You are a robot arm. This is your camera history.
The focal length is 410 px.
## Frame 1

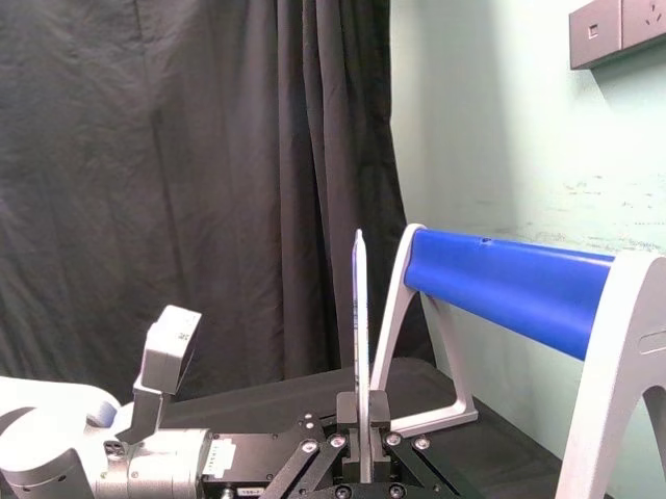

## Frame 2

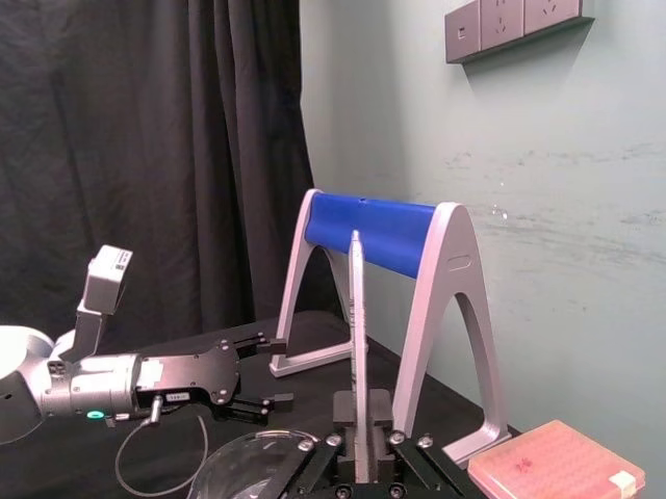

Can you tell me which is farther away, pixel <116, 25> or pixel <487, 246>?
pixel <116, 25>
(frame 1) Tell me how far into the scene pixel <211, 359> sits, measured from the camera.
47.8 in
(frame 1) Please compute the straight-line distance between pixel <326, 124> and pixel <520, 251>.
25.7 in
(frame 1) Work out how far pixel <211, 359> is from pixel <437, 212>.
30.9 in
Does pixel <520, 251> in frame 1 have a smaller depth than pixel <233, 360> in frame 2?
yes
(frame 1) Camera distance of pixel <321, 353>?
41.4 in
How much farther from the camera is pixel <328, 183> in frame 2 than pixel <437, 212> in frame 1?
8.2 in
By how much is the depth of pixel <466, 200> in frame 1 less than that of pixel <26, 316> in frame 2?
6.2 in
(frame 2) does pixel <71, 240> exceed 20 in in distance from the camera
yes
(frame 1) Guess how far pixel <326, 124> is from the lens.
34.9 in
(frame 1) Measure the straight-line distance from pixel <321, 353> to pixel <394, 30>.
37.0 in
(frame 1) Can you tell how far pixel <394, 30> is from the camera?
46.6 in
